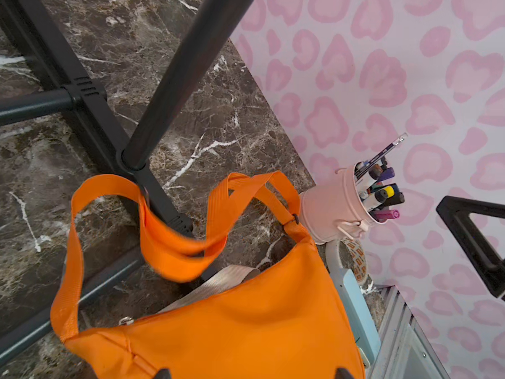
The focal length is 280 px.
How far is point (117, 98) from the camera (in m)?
0.340
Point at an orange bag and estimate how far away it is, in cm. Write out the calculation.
Pixel: (254, 348)
Edge pixels: (52, 326), (348, 321)
Size in pixels = sqrt((348 - 52)**2 + (326 - 321)**2) = 296 px
True size ~ 27.9 cm
Distance from the camera = focal length * true size / size in pixels = 280 * 27.9 / 296 = 26.4 cm
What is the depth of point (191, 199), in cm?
35.7
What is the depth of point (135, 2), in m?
0.398
